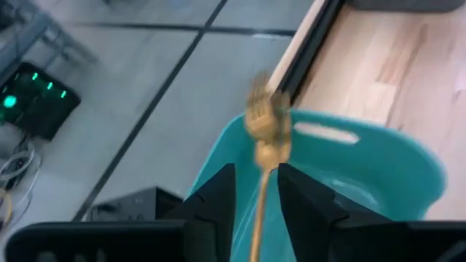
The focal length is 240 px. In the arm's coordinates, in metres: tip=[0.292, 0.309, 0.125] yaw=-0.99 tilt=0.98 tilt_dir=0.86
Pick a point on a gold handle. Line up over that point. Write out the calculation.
Gold handle: at (266, 175)
Going straight down, the gripper lands at: (300, 227)
Error right in the picture ≈ -0.012 m
Error up in the picture ≈ 0.027 m
Picture right, in the arm's axes = (cos(yaw), sin(yaw)) = (cos(-0.99), sin(-0.99)) = (0.549, -0.836)
Picture up, in the arm's axes = (-sin(yaw), cos(yaw)) = (0.836, 0.549)
Move = error right * picture right + error up * picture up = -0.012 * (0.549, -0.836) + 0.027 * (0.836, 0.549) = (0.016, 0.025) m
New position = tip + move = (0.292, 0.309) + (0.016, 0.025) = (0.308, 0.334) m
Distance to move = sqrt(0.016^2 + 0.025^2) = 0.030 m
Lined up before the move (within 0.02 m)? 0.030 >= 0.02, so no
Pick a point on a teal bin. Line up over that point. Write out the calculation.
Teal bin: at (377, 167)
Going straight down, the gripper lands at: (300, 227)
Error right in the picture ≈ 0.066 m
Error up in the picture ≈ 0.028 m
Picture right, in the arm's axes = (cos(yaw), sin(yaw)) = (cos(-0.99), sin(-0.99)) = (0.549, -0.836)
Picture up, in the arm's axes = (-sin(yaw), cos(yaw)) = (0.836, 0.549)
Move = error right * picture right + error up * picture up = 0.066 * (0.549, -0.836) + 0.028 * (0.836, 0.549) = (0.060, -0.040) m
New position = tip + move = (0.292, 0.309) + (0.060, -0.040) = (0.352, 0.269) m
Distance to move = sqrt(0.060^2 + (-0.040)^2) = 0.072 m
Lined up before the move (within 0.02 m)? 0.072 >= 0.02, so no
